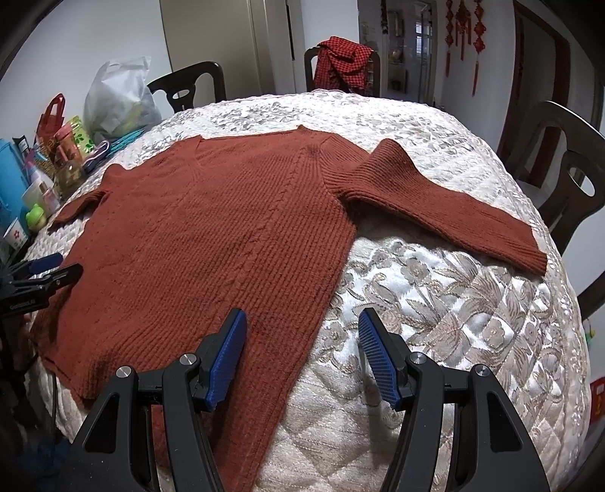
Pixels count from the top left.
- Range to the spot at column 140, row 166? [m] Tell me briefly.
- Its depth is about 0.320m.
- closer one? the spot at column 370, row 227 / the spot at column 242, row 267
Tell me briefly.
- It looks like the spot at column 242, row 267 is nearer.
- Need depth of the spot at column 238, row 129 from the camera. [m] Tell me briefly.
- It's roughly 0.380m from the lens.
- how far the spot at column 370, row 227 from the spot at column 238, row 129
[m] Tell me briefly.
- About 0.338m.
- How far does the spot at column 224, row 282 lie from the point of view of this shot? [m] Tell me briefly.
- 0.148m from the camera.
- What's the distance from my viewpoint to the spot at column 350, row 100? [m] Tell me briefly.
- Close to 0.472m.
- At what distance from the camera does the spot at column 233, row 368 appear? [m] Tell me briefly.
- 0.092m, roughly.
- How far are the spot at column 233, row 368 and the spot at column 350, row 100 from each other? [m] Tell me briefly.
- 0.591m
